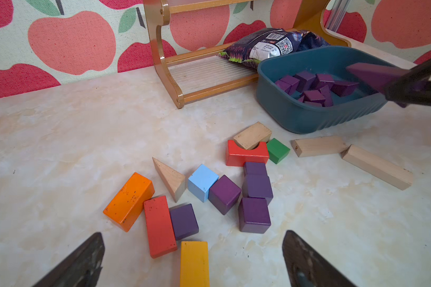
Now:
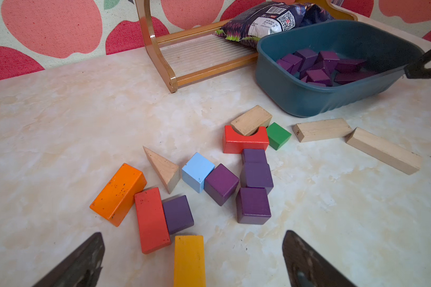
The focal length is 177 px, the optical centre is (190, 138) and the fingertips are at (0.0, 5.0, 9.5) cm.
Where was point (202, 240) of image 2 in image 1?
[206, 245]
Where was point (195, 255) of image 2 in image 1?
[200, 260]
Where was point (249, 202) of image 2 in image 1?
[250, 211]
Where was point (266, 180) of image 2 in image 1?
[266, 191]
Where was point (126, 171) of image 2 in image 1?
[137, 179]
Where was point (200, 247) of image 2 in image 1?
[205, 252]
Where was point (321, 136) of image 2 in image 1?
[318, 151]
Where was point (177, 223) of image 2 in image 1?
[183, 230]
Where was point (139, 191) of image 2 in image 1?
[148, 198]
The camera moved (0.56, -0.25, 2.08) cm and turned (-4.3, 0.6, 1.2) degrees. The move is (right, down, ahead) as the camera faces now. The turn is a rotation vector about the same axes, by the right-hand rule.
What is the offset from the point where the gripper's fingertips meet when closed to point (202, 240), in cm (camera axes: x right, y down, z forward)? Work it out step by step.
Same point in image 1: (206, 245)
Lens distortion: small
Without the rotation = (206, 245) rotated by (4.3, -0.6, -1.2) degrees = (206, 227)
Shift in y = 227 - 240 = -13 px
Pixels from centre = 227 - 138 = 89 px
Depth = (focal length * move down - pixels from centre * move ahead) / shift = (177 * (-0.25) - 89 * 2.08) / (-13) = (-44.25 - 185.12) / (-13) = -229.37 / (-13) = 17.6 cm
Right of the camera ≈ 1.1 cm
Down from the camera ≈ 9.4 cm
Offset = (right, down, depth) - fingertips = (1.1, 9.4, 17.6) - (0.0, 5.0, 9.5) = (1.1, 4.4, 8.1) cm
Between the fingers? no
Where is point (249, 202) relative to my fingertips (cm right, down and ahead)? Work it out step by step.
Same point in image 1: (250, 211)
Lens distortion: small
Without the rotation = (250, 211) rotated by (4.3, -0.6, -1.2) degrees = (248, 194)
Shift in y = 194 - 202 = -8 px, too small to triangulate
Depth ≈ 18.9 cm
Right of the camera ≈ 6.3 cm
Down from the camera ≈ 6.4 cm
Offset = (right, down, depth) - fingertips = (6.3, 6.4, 18.9) - (0.0, 5.0, 9.5) = (6.3, 1.4, 9.4) cm
Between the fingers? no
